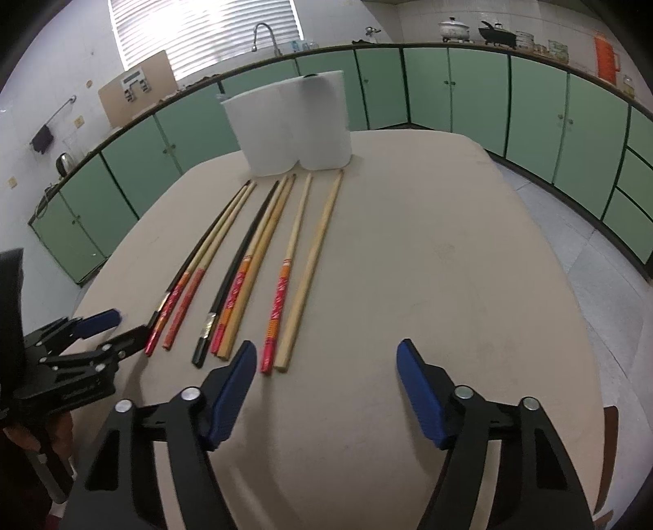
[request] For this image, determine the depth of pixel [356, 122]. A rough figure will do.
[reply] 159 centimetres
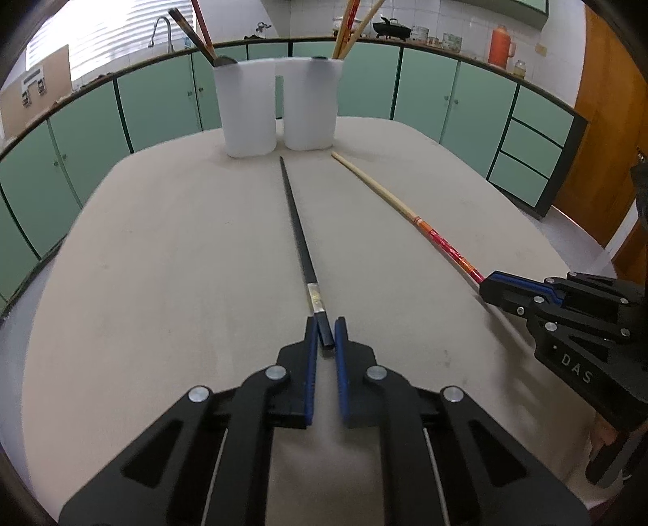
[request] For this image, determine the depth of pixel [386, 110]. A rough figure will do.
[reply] 140 centimetres
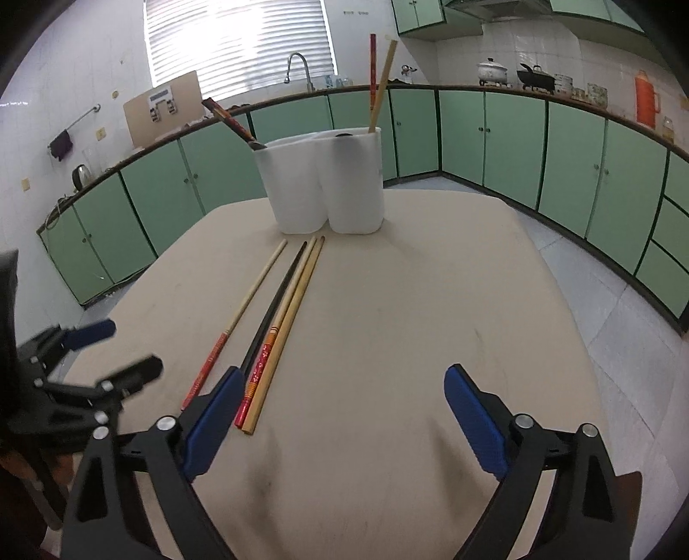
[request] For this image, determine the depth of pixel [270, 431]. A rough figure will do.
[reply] 15 centimetres
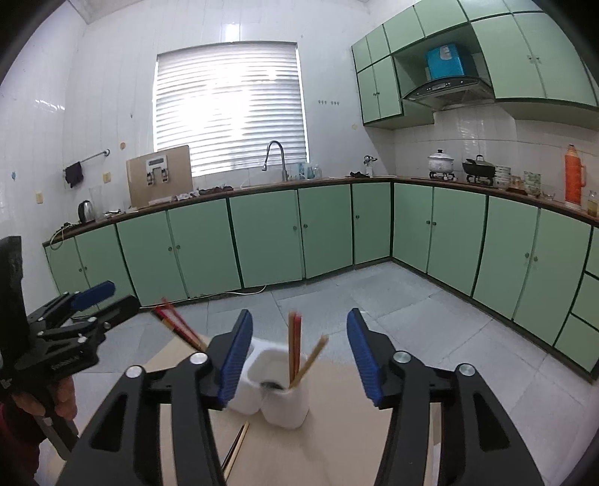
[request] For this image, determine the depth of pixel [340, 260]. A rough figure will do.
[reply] 187 centimetres
